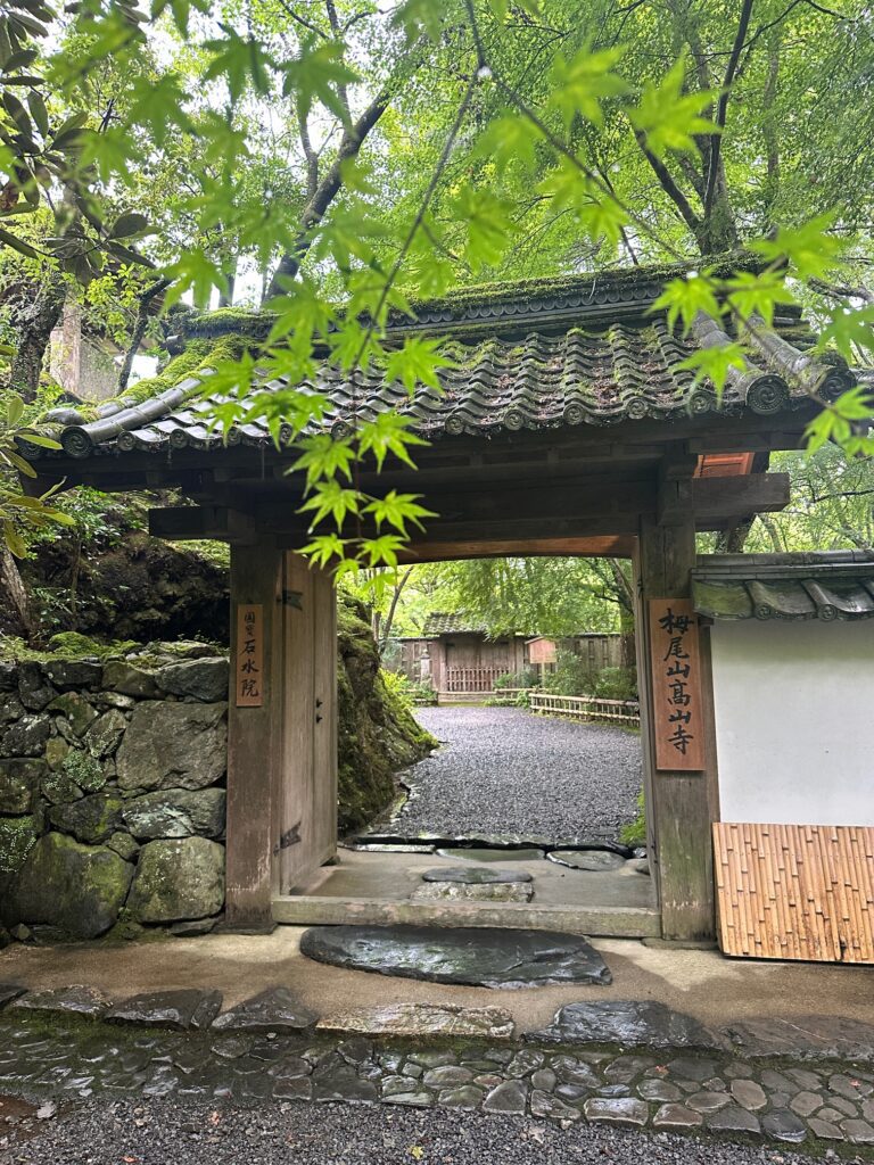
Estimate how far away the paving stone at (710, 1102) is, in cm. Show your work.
Edges: (685, 1103), (729, 1101)
Real size ~ 18.4 cm
Size in the image = sqrt((729 - 685)**2 + (1103 - 1101)**2) = 44 px
Focal length ~ 670 px
Distance = focal length * real size / size in the image = 670 * 18.4 / 44 = 280.2 cm
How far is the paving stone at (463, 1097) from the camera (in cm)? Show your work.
Edges: (439, 1094), (483, 1099)
Real size ~ 18.7 cm
Size in the image = sqrt((483 - 439)**2 + (1099 - 1094)**2) = 44 px
Distance = focal length * real size / size in the image = 670 * 18.7 / 44 = 284.8 cm
